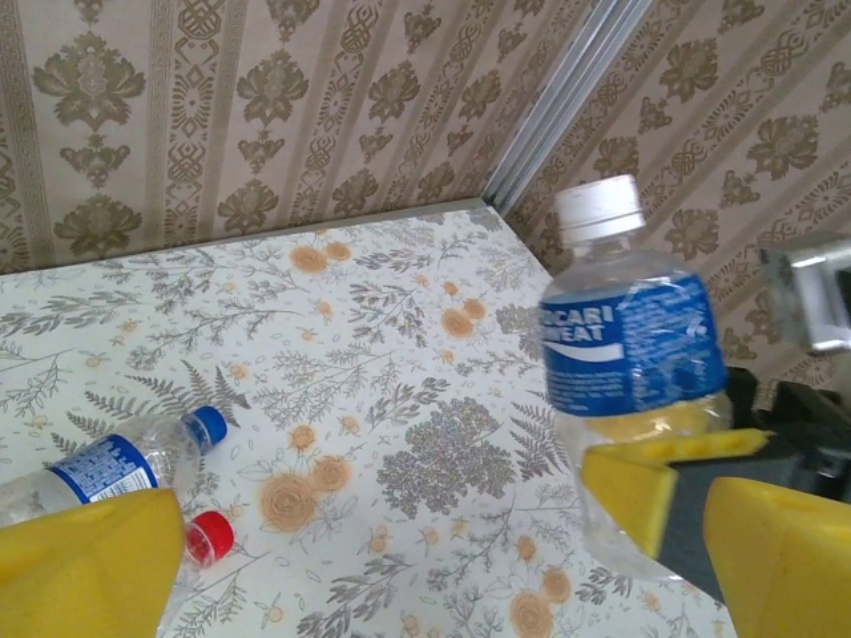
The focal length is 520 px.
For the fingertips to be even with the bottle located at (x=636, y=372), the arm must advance 9.1 cm.
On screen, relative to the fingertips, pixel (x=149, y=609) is lower.
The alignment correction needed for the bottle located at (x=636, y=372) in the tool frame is 7.3 cm right and 2.7 cm down.
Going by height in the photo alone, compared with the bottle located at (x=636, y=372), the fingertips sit lower.
